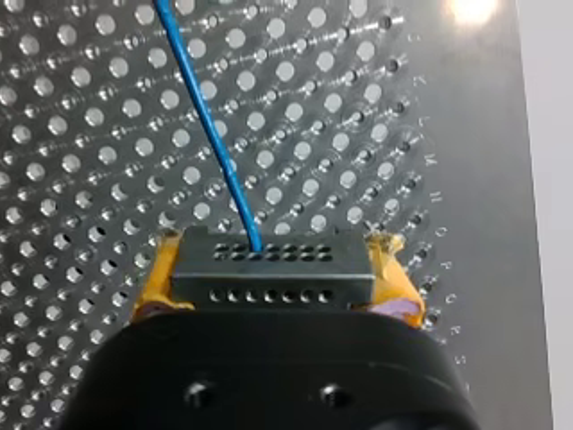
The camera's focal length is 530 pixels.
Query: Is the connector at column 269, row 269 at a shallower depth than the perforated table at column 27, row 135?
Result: Yes.
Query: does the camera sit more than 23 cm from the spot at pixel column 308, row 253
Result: No.
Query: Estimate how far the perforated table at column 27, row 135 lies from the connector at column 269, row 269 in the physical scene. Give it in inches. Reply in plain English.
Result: A straight line from the connector at column 269, row 269 to the perforated table at column 27, row 135 would be 8.0 in long.
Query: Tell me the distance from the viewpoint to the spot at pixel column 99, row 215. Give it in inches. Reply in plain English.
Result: From the viewpoint of this photo, the spot at pixel column 99, row 215 is 11.3 in away.
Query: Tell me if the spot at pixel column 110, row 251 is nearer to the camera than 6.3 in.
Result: No.
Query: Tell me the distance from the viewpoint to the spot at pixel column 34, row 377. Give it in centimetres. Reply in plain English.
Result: The spot at pixel column 34, row 377 has a depth from the camera of 32.0 cm.
